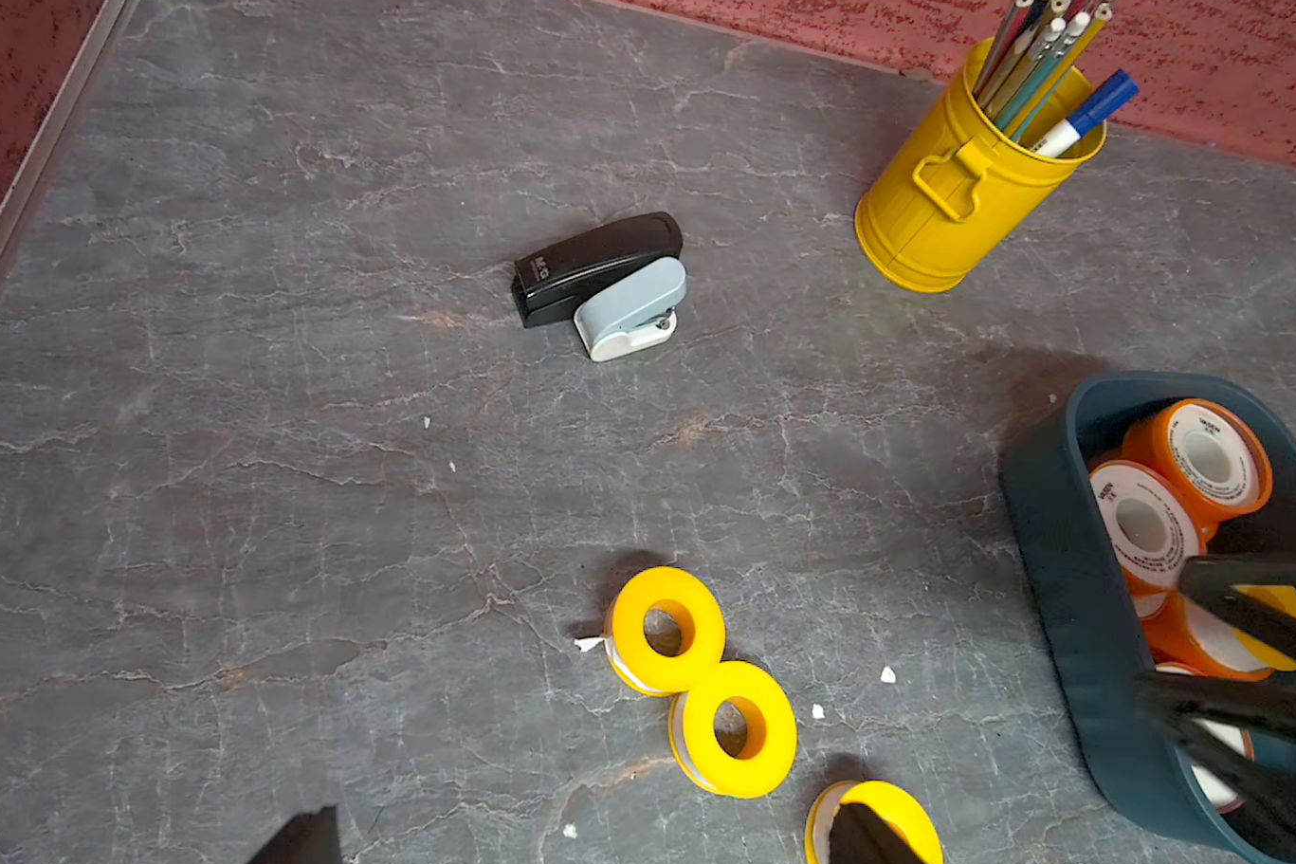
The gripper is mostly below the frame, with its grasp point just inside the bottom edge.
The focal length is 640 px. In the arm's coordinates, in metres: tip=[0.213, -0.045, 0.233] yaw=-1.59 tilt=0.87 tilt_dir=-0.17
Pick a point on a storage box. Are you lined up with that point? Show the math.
Storage box: at (1055, 544)
Where the gripper would land if it went straight down: (496, 785)
Offset right in the picture ~ 0.308 m
Offset up in the picture ~ 0.116 m
Picture right, in the arm's axes = (cos(yaw), sin(yaw)) = (cos(-1.59), sin(-1.59)) = (-0.019, -1.000)
Picture up, in the arm's axes = (-sin(yaw), cos(yaw)) = (1.000, -0.019)
Move = offset right * picture right + offset up * picture up = 0.308 * (-0.019, -1.000) + 0.116 * (1.000, -0.019) = (0.110, -0.310) m
Goal = tip + move = (0.213, -0.045) + (0.110, -0.310) = (0.323, -0.355) m
Distance to move = sqrt(0.110**2 + (-0.310)**2) = 0.329 m
Lined up (within 0.02 m)? 0.329 >= 0.02, so no
